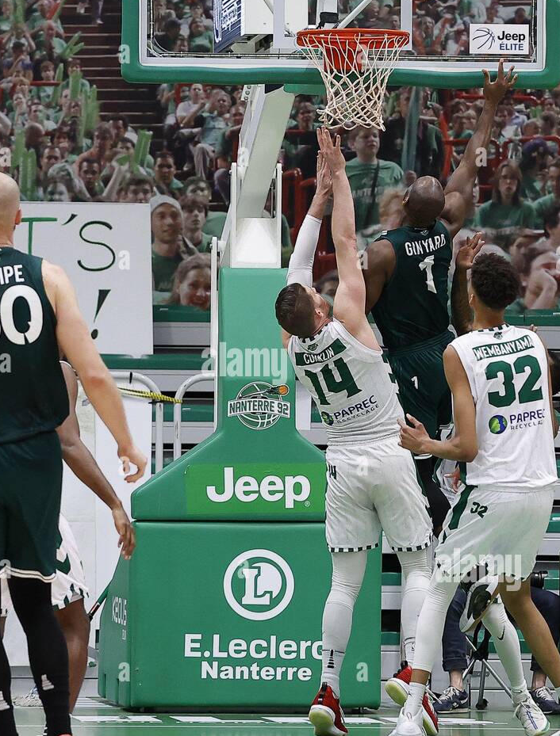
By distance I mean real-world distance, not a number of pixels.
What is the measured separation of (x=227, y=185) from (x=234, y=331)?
8.43 metres

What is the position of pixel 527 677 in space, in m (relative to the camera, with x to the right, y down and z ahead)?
(1.67, 2.10, 11.12)

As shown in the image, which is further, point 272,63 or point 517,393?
point 272,63

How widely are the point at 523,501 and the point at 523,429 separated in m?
0.32

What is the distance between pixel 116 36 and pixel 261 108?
335 inches

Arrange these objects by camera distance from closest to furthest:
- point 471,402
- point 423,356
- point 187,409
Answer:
point 471,402, point 423,356, point 187,409

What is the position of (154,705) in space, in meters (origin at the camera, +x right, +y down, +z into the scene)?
(-0.71, 1.91, 9.25)

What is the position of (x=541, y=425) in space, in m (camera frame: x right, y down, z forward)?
(1.19, 0.26, 7.49)

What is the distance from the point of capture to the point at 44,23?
1809cm

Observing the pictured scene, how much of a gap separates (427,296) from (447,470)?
4.36m

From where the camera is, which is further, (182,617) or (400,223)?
(400,223)

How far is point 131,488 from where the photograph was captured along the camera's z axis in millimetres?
12704

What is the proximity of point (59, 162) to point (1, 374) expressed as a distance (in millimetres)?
12365

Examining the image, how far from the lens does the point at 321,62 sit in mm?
9035

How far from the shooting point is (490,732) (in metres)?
8.40

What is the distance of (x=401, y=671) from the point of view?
8.13 meters

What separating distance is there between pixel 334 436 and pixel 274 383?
1.33 meters

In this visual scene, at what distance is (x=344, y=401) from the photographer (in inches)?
320

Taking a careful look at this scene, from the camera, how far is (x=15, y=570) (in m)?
5.64

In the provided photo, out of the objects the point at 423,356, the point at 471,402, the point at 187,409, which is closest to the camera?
the point at 471,402

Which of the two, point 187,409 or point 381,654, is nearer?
point 381,654

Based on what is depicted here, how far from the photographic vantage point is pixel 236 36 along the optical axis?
9992mm

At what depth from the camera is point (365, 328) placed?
8040 mm
